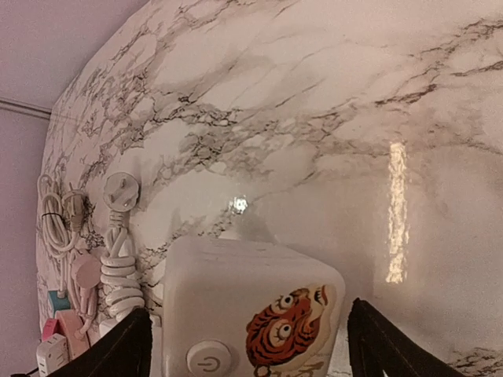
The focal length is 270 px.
Which way should the end effector shift to line up with the plug at (121, 192), left or right? Reply in plain English.
Left, as far as I can tell.
How far in front of the tool tip does the plug at (121, 192) sit along the approach axis, ignoring sideways offset? A rough figure will do. Reply in plain English.
About 5 in, forward only.
